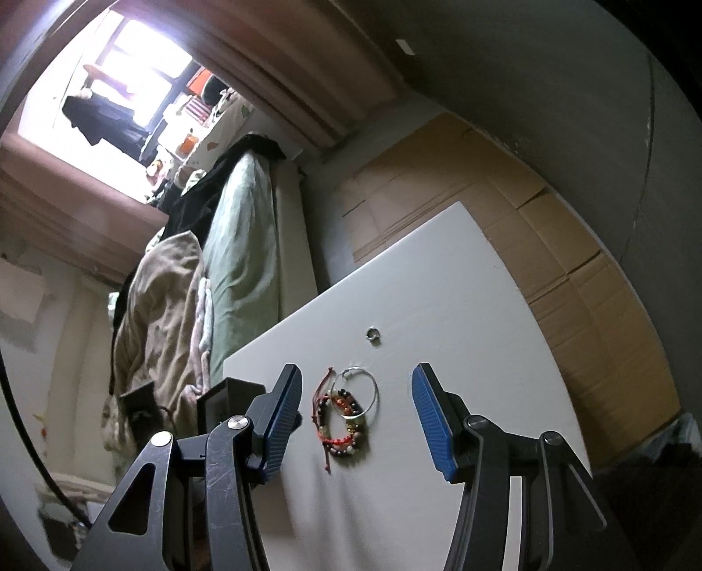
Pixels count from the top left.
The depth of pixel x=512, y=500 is 5 in.
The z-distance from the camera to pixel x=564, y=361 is 18 in.
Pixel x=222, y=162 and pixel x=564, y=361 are 55 in apart.
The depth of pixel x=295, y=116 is 45 in.
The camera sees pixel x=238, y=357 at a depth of 16 in.
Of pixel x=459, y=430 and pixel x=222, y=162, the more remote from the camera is pixel x=222, y=162.
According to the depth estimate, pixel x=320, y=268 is 42 in from the camera.
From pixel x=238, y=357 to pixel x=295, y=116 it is 51 in.
